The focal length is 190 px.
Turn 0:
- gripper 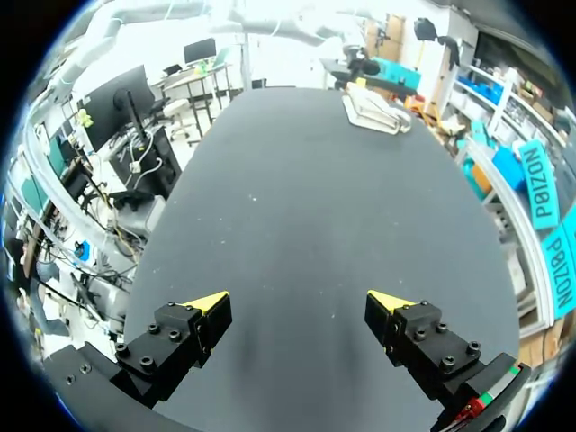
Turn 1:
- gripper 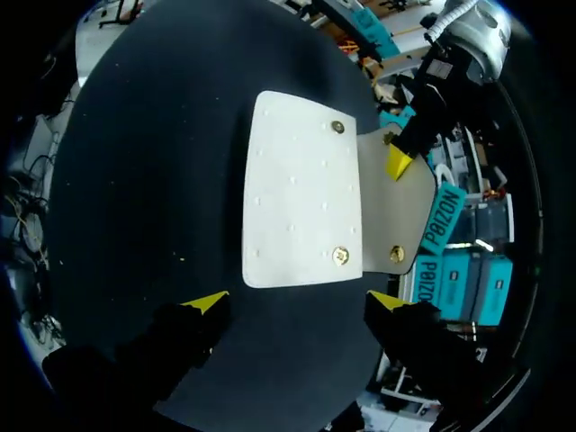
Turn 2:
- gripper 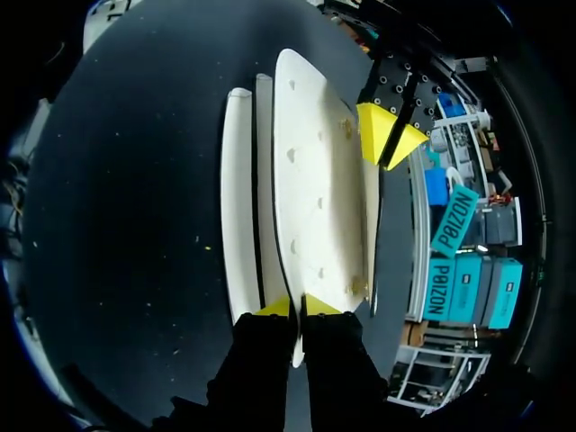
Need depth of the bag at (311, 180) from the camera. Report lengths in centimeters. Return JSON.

{"answer_cm": 11.8}

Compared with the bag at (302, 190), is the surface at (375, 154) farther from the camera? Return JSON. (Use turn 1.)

{"answer": true}

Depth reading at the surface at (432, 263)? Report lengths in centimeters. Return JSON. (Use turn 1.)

{"answer_cm": 80.2}

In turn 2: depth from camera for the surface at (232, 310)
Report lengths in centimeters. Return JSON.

{"answer_cm": 12.7}

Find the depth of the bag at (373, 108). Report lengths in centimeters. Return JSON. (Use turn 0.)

{"answer_cm": 41.3}

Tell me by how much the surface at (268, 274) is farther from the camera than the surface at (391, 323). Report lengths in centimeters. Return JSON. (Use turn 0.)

{"answer_cm": 14.3}

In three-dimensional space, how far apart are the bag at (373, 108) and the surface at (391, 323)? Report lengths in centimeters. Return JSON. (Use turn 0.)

{"answer_cm": 51.6}

